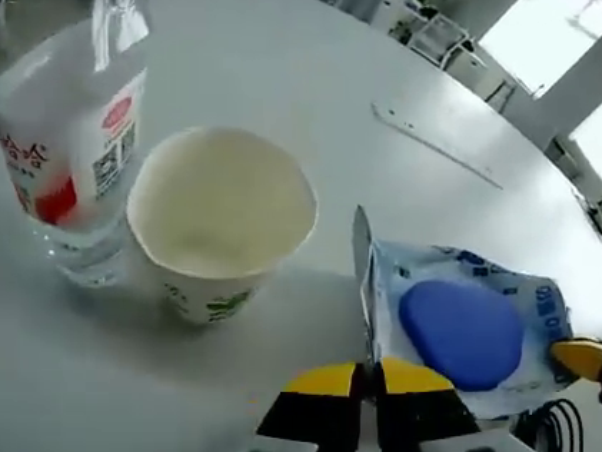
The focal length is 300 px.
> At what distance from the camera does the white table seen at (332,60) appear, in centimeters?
About 43.4 cm.
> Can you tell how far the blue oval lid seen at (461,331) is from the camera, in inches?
About 6.4 in.
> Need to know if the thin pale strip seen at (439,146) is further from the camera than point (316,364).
Yes.
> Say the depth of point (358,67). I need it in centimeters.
About 46.1 cm.
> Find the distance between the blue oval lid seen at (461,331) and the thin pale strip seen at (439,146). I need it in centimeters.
About 33.7 cm.
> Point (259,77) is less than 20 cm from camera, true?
No.
